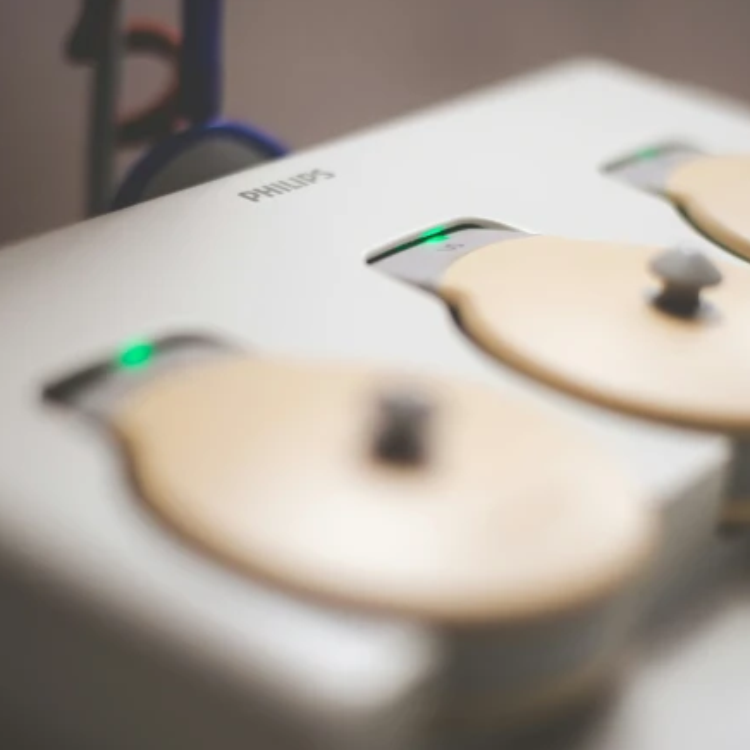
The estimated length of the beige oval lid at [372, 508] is nine centimetres.
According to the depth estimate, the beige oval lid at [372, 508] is thirty-six centimetres from the camera.
